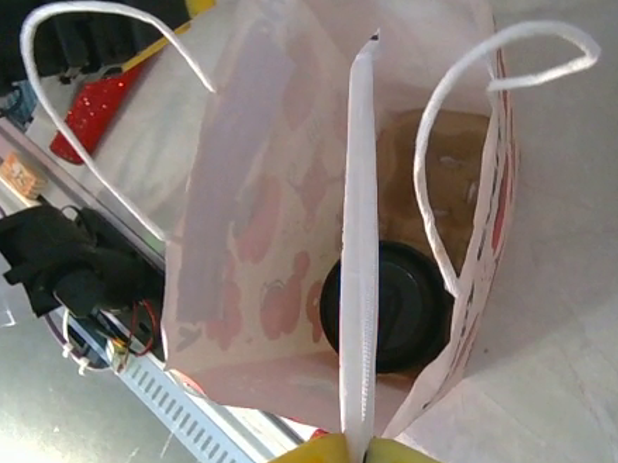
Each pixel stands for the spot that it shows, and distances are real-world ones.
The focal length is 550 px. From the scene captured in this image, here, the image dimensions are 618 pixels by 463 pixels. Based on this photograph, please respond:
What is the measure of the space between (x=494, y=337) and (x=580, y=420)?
90 mm

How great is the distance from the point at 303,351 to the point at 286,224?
0.101 metres

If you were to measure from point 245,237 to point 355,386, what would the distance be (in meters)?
0.244

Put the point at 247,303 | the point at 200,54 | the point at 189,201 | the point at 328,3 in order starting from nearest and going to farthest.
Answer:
1. the point at 189,201
2. the point at 328,3
3. the point at 247,303
4. the point at 200,54

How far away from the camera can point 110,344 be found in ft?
1.955

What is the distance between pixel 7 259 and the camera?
466mm

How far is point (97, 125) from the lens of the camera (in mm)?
635

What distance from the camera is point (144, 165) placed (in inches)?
24.46

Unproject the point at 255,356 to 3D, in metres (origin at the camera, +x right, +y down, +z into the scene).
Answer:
(-0.033, 0.078, 0.342)

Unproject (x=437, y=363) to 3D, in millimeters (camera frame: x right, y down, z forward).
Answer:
(52, 53, 217)

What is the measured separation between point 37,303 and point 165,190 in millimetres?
181

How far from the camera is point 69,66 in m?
0.319

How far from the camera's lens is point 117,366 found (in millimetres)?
585

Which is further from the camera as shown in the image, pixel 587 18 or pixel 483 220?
pixel 587 18

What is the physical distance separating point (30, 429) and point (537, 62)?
646 millimetres

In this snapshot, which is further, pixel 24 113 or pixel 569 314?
pixel 24 113

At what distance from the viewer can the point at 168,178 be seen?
1.986ft

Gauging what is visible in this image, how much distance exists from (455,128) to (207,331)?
0.263 meters

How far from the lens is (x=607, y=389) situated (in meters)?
0.404

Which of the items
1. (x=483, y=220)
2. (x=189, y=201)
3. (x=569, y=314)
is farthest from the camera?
(x=569, y=314)

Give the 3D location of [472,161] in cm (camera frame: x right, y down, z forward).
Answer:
(13.9, -5.9, 46.4)

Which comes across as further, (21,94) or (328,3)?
(21,94)

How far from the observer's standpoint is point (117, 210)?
62.6cm
